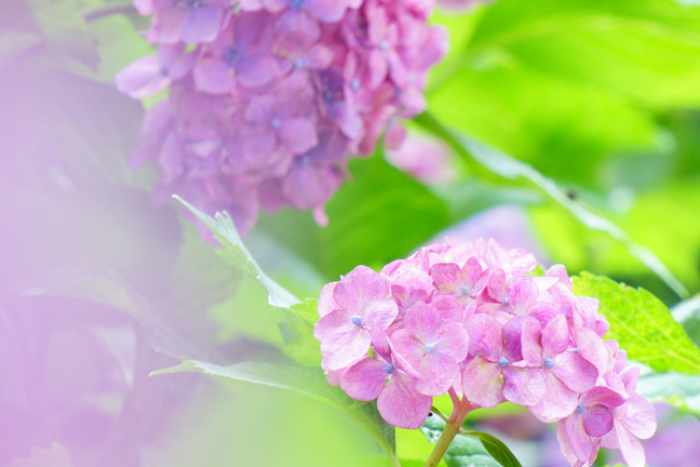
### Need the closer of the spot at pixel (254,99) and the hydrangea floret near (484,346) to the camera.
hydrangea floret near (484,346)

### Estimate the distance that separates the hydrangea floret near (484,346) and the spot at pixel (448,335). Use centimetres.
1.2

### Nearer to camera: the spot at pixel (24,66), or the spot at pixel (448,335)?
spot at pixel (448,335)

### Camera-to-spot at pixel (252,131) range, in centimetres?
55.1

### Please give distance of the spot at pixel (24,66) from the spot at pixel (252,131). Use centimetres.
9.6

